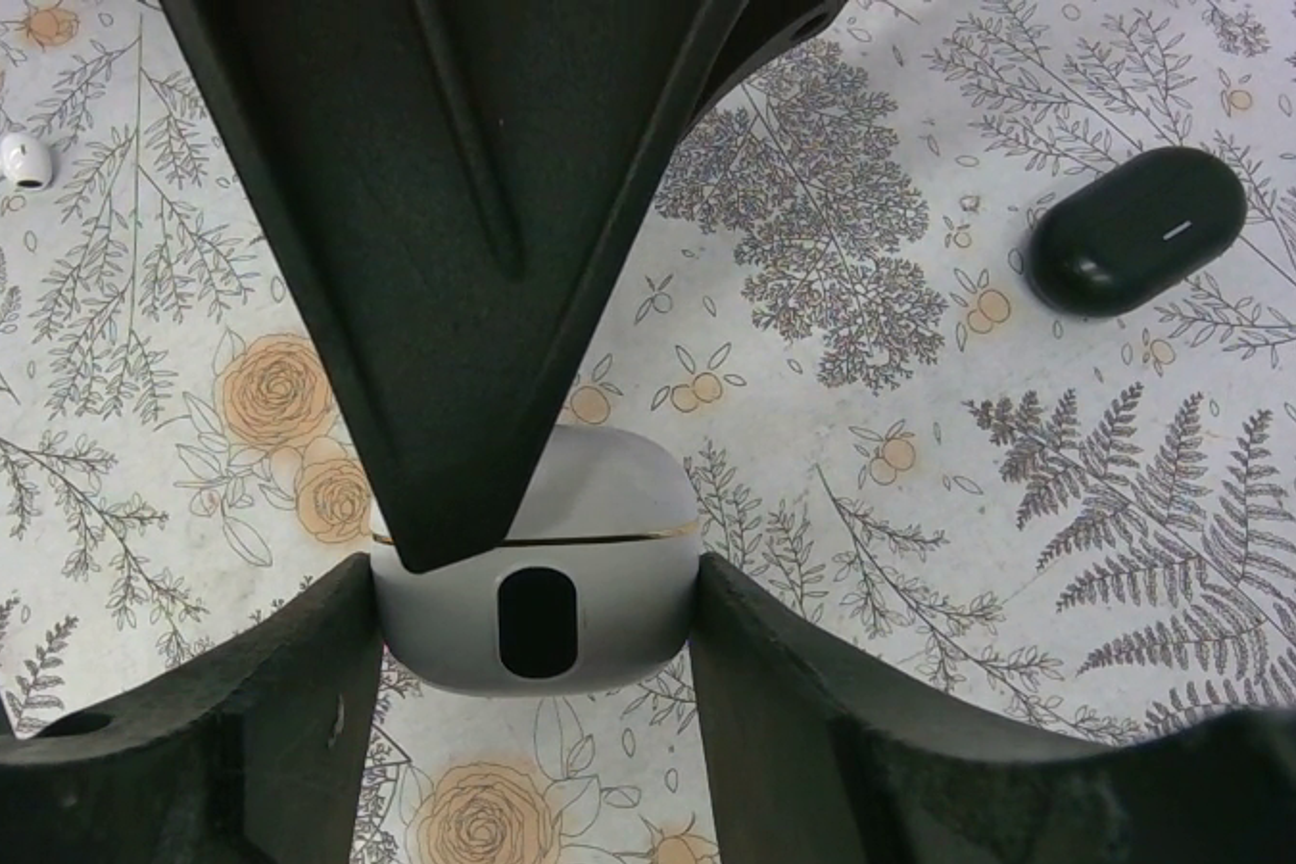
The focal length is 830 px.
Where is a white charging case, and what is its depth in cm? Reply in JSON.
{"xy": [552, 615], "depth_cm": 12.8}
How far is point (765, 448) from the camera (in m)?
0.25
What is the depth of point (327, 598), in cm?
11.7
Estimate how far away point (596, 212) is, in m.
0.09
